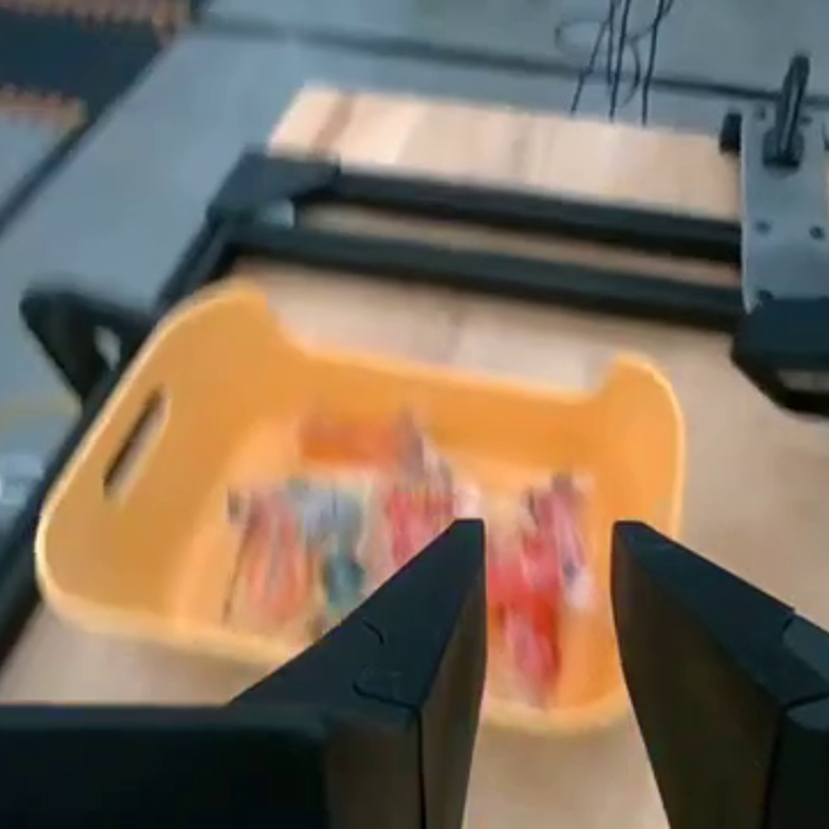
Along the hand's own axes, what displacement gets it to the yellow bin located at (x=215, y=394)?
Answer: Left by 12.8 centimetres, down by 4.1 centimetres and forward by 20.2 centimetres.
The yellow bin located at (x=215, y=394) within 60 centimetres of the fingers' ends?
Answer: Yes.
